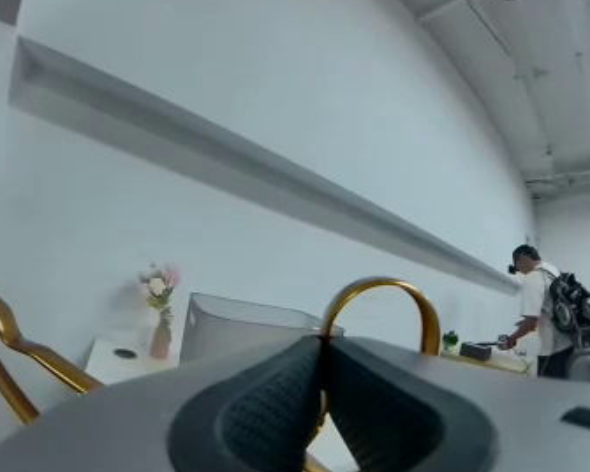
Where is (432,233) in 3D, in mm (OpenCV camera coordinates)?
(801, -1, 1437)

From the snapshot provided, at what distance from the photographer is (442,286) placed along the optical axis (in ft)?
6.01

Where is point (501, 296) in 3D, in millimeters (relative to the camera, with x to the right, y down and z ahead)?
(2496, 822, 2724)

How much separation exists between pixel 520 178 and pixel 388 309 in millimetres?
3447

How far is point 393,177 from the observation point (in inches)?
48.64

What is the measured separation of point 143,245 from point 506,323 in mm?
4069

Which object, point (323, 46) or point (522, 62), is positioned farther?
point (522, 62)

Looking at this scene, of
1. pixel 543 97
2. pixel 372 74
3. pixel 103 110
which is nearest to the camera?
pixel 103 110

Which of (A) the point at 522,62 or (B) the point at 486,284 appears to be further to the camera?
(B) the point at 486,284

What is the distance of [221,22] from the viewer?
2.426 ft

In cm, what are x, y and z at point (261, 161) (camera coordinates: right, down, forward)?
(-12.9, -28.0, 97.1)

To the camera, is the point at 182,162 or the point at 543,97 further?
the point at 543,97

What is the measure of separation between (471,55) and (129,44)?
98.04 inches

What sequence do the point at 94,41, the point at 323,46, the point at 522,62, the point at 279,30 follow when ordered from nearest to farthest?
the point at 94,41 → the point at 279,30 → the point at 323,46 → the point at 522,62

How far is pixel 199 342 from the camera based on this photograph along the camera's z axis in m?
0.54

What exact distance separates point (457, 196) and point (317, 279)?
4.077 feet

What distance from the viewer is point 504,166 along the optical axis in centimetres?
252.9

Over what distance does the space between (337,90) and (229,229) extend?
2.441ft

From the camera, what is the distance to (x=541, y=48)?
1.41 meters

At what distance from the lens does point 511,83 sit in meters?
1.76

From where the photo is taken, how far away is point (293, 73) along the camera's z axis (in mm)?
907

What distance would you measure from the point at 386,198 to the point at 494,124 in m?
2.44

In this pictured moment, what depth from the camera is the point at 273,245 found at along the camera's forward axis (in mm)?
1052
